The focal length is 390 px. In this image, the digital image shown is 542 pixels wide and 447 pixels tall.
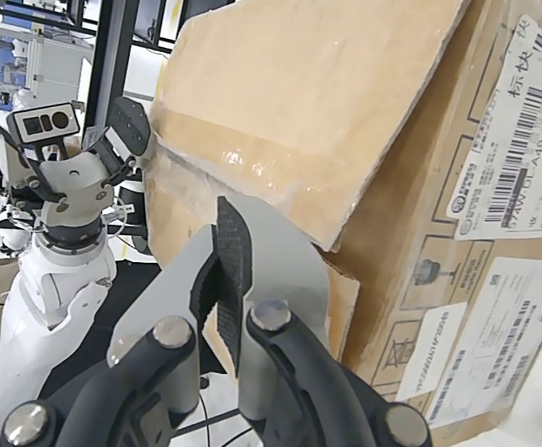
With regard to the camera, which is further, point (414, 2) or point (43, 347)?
point (43, 347)

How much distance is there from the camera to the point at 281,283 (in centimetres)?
9.2

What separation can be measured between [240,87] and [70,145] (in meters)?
0.284

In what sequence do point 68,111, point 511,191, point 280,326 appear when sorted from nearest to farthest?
1. point 280,326
2. point 511,191
3. point 68,111

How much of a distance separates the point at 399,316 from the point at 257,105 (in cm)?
11.6

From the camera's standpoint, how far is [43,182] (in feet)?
1.030

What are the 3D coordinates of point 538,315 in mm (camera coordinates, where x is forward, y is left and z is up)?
(236, -151, -53)

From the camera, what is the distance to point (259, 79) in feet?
0.649

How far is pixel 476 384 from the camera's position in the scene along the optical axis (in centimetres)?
22.9

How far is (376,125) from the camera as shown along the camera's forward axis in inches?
5.69

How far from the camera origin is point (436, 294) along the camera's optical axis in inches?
6.79

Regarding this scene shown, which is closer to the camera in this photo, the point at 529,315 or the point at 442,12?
the point at 442,12

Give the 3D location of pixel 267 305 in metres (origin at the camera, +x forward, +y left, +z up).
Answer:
(0.085, 0.001, -0.018)

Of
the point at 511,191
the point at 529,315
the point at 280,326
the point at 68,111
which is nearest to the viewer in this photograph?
the point at 280,326

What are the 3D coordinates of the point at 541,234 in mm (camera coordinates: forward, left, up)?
(200, -131, -6)

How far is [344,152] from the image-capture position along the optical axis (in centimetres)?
15.4

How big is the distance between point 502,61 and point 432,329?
113 millimetres

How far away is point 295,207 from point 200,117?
0.118m

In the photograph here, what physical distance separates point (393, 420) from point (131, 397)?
1.86 inches

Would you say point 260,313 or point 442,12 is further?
point 442,12

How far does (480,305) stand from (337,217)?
0.096 meters

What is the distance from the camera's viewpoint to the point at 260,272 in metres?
0.092

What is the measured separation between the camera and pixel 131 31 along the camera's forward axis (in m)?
0.681
